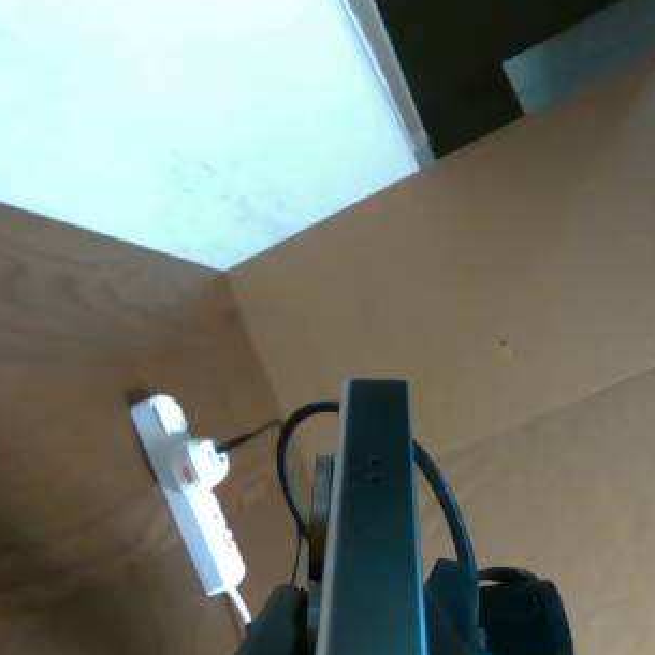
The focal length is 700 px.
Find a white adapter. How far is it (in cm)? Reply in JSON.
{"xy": [190, 464], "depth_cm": 67.9}
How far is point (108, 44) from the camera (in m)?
0.494
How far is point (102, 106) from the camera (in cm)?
56.4
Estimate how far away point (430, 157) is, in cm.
102.2
